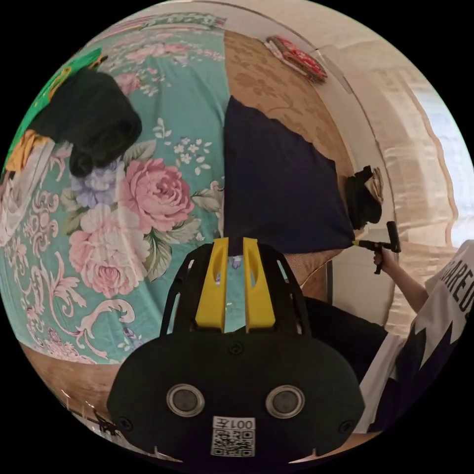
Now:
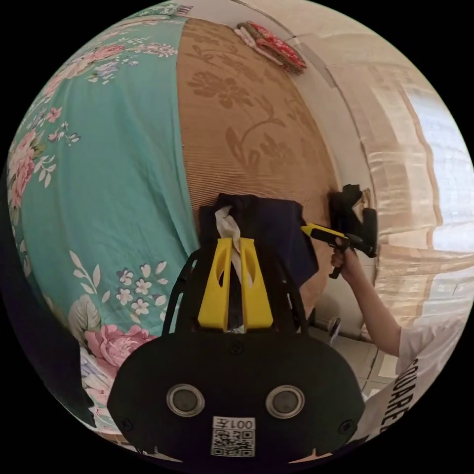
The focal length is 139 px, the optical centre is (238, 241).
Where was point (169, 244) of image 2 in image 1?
[217, 135]
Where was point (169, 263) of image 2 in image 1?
[214, 143]
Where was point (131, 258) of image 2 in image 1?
[193, 133]
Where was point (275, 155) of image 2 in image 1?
[292, 127]
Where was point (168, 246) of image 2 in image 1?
[216, 136]
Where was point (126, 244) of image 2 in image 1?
[193, 127]
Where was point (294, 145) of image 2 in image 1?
[309, 128]
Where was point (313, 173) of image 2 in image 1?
[327, 152]
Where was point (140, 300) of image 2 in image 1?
[188, 153]
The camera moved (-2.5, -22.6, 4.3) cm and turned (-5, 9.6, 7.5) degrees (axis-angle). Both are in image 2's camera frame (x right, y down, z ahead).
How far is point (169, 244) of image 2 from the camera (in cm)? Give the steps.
Match in image 1: (217, 135)
Lens distortion: too large to triangulate
Estimated depth ≈ 15.7 cm
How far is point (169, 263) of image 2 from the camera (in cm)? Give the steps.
Match in image 1: (214, 143)
Lens distortion: too large to triangulate
Estimated depth ≈ 15.6 cm
